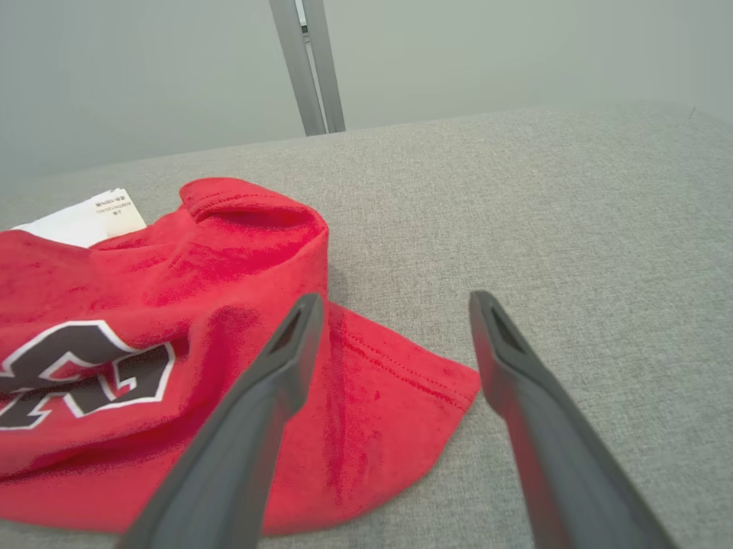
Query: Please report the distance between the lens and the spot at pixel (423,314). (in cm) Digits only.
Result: 19.7
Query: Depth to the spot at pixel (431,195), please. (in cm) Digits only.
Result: 27.2
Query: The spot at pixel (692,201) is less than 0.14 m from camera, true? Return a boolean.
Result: False
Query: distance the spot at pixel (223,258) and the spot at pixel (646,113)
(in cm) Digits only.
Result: 40.2
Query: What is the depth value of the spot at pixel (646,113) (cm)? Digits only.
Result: 34.6
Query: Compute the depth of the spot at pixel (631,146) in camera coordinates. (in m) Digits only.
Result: 0.296
